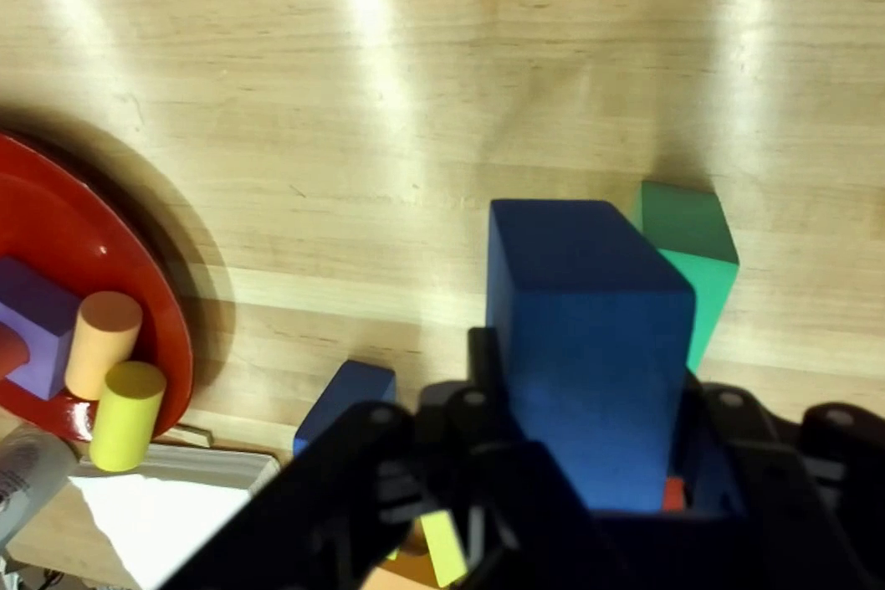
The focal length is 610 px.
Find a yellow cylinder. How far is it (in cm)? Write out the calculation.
Location: (130, 402)
Endpoints: (110, 471), (141, 361)
Apparent span = sqrt((141 - 110)**2 + (471 - 361)**2) = 114 px
Real span ~ 8.2 cm
Depth = focal length * real span / apparent span = 610 * 8.2 / 114 = 43.9 cm
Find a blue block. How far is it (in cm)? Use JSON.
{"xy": [590, 298], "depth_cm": 12.3}
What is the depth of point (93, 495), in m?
0.492
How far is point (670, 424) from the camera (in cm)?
13.5
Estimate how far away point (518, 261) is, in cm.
13.8
